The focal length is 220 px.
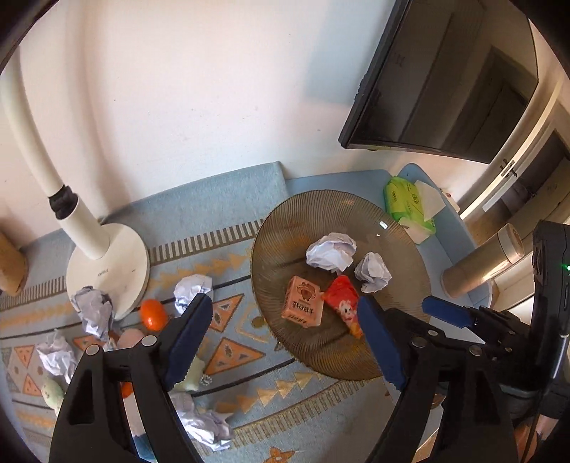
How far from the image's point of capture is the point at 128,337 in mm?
197

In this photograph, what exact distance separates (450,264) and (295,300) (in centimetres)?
41.7

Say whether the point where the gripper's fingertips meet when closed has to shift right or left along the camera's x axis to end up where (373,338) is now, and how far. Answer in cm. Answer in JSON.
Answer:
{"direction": "right", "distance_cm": 4.2}

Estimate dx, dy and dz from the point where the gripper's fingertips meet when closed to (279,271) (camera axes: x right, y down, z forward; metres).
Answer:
(-0.005, 0.013, 0.178)

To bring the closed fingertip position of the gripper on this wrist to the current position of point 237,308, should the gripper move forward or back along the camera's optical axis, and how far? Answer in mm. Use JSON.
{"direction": "forward", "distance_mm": 147}

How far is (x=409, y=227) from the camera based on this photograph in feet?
1.260

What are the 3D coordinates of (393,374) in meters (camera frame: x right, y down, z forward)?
(0.041, 0.051, 0.062)

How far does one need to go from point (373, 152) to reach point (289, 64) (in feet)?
1.038

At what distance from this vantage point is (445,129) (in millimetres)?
289

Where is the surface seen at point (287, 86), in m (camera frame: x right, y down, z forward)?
(0.007, -0.207, 0.249)

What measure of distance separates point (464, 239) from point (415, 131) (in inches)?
11.37

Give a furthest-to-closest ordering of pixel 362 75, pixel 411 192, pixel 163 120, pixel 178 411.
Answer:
pixel 411 192, pixel 362 75, pixel 163 120, pixel 178 411

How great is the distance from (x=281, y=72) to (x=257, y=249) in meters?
0.233

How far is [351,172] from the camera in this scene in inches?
19.34

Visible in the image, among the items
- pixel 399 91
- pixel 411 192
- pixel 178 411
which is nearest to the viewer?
pixel 178 411

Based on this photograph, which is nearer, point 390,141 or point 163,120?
point 163,120

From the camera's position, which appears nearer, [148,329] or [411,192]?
[148,329]

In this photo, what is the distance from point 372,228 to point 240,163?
0.242 meters

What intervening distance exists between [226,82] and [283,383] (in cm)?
38.3

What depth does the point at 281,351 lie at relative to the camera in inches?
10.13

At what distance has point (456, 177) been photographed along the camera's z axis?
0.893m

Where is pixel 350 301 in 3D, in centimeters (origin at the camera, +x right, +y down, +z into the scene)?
(9.2, 8.9, 28.3)

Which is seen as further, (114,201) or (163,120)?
(114,201)

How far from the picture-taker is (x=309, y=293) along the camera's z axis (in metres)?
0.282

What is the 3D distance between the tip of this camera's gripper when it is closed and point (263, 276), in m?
0.142

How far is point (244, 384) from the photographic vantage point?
0.739 feet

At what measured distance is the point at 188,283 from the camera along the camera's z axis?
235 mm
